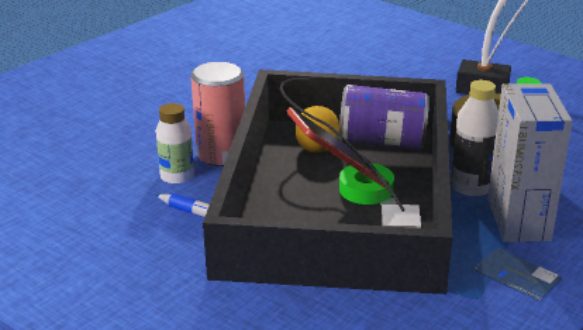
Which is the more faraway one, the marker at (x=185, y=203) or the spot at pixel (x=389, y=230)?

marker at (x=185, y=203)

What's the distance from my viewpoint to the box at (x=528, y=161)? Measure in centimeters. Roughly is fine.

99

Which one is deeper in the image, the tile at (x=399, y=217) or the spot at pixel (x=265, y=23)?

spot at pixel (x=265, y=23)

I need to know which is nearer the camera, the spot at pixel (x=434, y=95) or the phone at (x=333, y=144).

phone at (x=333, y=144)

